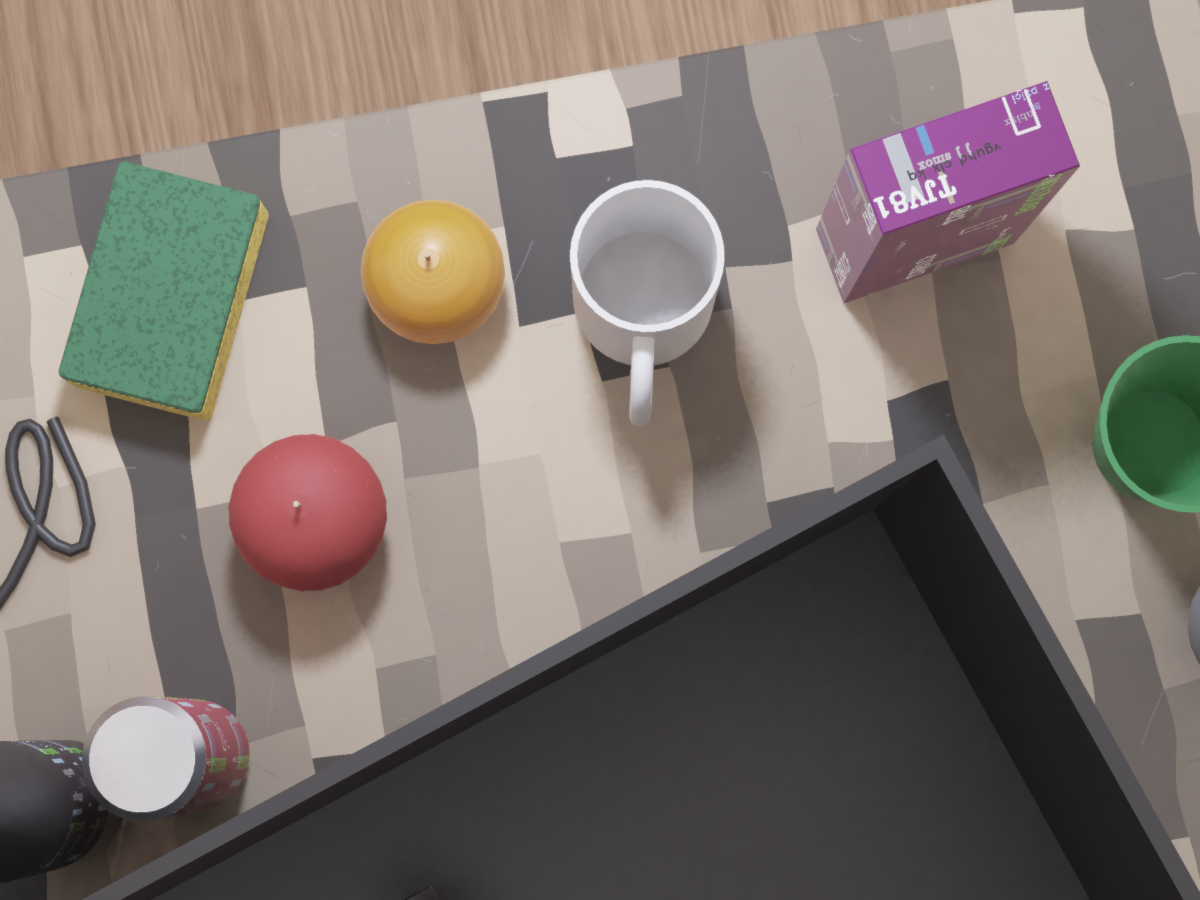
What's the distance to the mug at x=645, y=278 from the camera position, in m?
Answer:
Approx. 1.154 metres
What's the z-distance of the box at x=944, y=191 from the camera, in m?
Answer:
Approx. 0.996 metres
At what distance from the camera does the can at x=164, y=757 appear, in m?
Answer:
Approx. 0.997 metres
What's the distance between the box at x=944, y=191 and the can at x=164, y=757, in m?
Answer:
Approx. 0.409 metres
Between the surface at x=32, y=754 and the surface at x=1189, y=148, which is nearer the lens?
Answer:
The surface at x=32, y=754
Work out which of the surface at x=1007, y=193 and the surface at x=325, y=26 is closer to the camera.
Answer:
The surface at x=1007, y=193
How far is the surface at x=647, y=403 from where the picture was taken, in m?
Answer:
Approx. 1.072 metres
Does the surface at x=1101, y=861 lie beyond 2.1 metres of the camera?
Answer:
No
